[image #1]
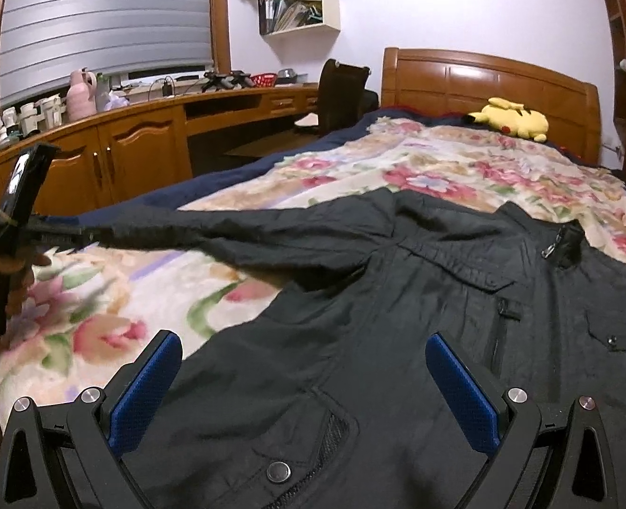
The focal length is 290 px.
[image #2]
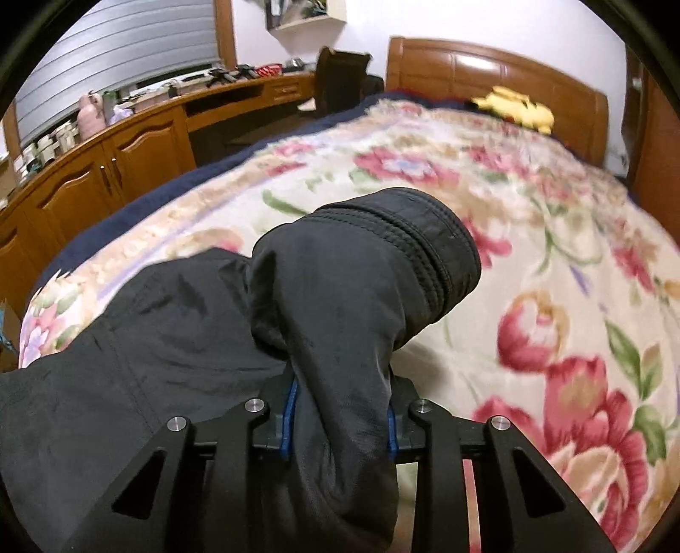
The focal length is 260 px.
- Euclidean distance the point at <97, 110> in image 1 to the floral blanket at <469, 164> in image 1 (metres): 1.350
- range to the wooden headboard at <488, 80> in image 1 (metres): 1.208
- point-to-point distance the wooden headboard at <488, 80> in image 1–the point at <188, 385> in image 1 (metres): 1.787
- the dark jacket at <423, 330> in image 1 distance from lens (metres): 0.214
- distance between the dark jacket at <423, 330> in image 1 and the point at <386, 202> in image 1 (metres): 0.215
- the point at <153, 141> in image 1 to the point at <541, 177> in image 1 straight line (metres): 1.301
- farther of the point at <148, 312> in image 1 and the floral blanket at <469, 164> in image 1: floral blanket at <469, 164> in image 1
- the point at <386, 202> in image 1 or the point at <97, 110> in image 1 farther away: point at <97, 110> in image 1
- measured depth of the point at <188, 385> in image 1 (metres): 0.172
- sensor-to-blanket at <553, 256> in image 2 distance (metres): 0.239
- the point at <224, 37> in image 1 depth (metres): 1.376
